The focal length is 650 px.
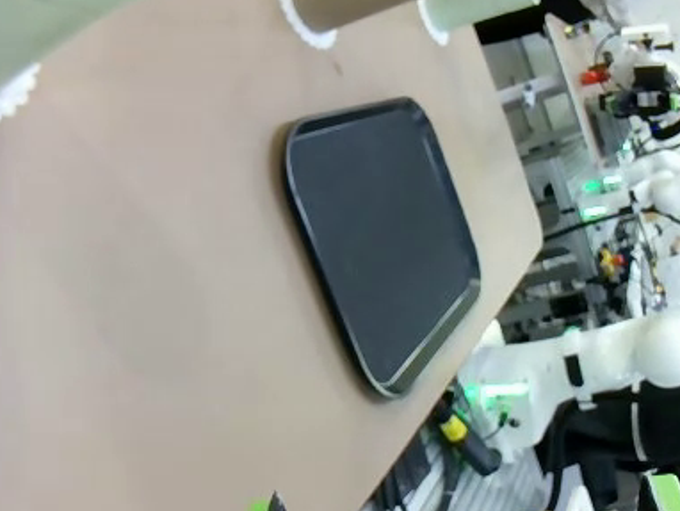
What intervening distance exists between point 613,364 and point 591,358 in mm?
36

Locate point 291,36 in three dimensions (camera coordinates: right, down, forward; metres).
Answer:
(-0.050, -0.206, 0.589)

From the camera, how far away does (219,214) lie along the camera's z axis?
455 millimetres

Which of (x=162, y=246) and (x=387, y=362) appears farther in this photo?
(x=387, y=362)

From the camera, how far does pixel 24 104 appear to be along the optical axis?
334 millimetres

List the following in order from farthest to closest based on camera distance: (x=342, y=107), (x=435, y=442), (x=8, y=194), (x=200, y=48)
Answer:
(x=435, y=442)
(x=342, y=107)
(x=200, y=48)
(x=8, y=194)

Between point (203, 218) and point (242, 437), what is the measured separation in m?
0.15

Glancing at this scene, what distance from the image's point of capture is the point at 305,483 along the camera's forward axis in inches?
17.80

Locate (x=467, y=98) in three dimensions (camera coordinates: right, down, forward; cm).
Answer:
(19.7, -24.8, 99.0)

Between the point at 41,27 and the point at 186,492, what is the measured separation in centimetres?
26.5

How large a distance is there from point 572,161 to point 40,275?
2.59 meters

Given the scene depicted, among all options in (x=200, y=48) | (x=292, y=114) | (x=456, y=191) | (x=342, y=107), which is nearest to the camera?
(x=200, y=48)

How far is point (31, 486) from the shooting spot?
284 mm

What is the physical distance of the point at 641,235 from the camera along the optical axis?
2.65 m

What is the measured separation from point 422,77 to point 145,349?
1.976 ft

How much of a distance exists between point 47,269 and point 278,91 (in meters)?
0.29

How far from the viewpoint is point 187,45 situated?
0.47m

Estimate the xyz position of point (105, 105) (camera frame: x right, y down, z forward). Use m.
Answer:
(-0.149, -0.093, 0.386)

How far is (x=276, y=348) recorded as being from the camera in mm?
470

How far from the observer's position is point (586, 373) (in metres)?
0.98

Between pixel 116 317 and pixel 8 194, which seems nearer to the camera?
pixel 8 194

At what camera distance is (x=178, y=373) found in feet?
1.27

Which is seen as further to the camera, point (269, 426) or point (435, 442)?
point (435, 442)
